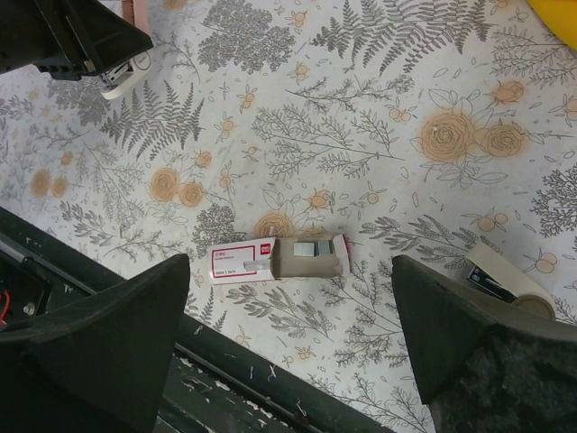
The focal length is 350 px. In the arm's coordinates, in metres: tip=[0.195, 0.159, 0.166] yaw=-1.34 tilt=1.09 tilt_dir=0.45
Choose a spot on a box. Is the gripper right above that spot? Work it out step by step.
Box: pixel (267, 259)
Spot straight below the gripper: (365, 273)
Offset right in the picture ≈ -0.082 m
Offset up in the picture ≈ 0.013 m
Picture right, in the arm's axes = (cos(yaw), sin(yaw)) = (cos(-1.34), sin(-1.34)) = (0.229, -0.973)
Picture up, in the arm's axes = (-sin(yaw), cos(yaw)) = (0.973, 0.229)
Move = offset right × picture right + offset up × picture up = -0.082 × (0.229, -0.973) + 0.013 × (0.973, 0.229) = (-0.006, 0.083) m
Goal = tip + move = (0.195, 0.159) + (-0.006, 0.083) = (0.189, 0.242) m
Length of the move = √((-0.006)² + 0.083²) = 0.083 m
Lined up (within 0.02 m)? 0.083 ≥ 0.02, so no
